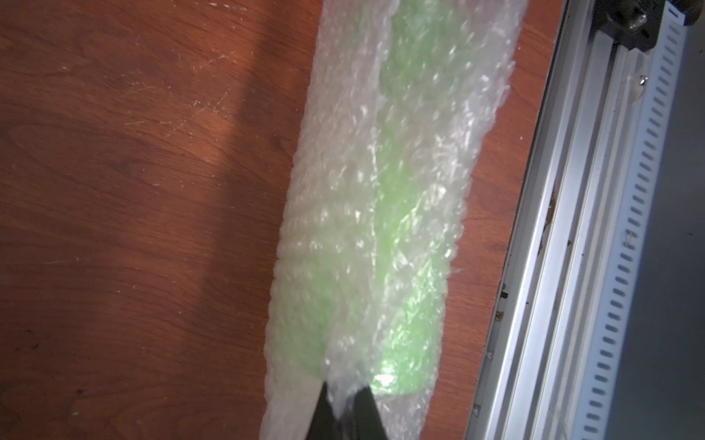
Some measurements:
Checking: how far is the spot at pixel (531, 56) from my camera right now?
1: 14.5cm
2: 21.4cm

2

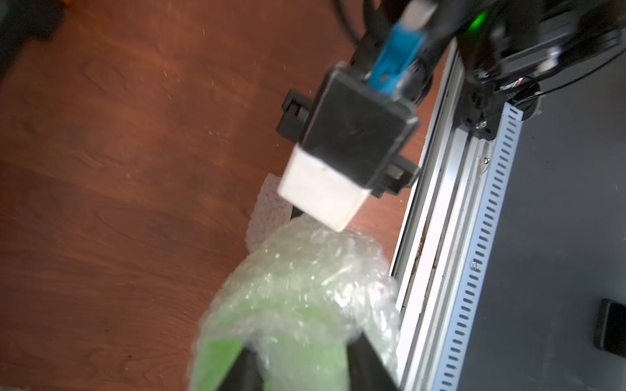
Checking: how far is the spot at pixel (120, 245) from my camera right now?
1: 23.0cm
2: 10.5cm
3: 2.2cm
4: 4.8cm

1

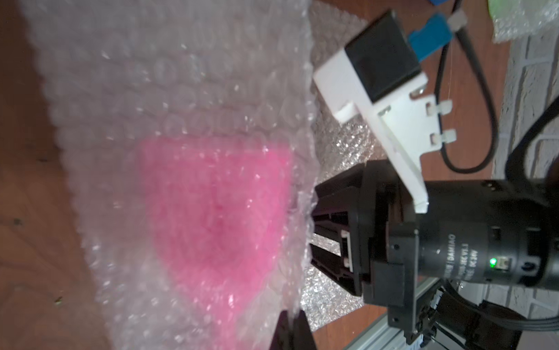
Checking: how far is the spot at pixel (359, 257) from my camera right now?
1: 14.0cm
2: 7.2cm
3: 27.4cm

1

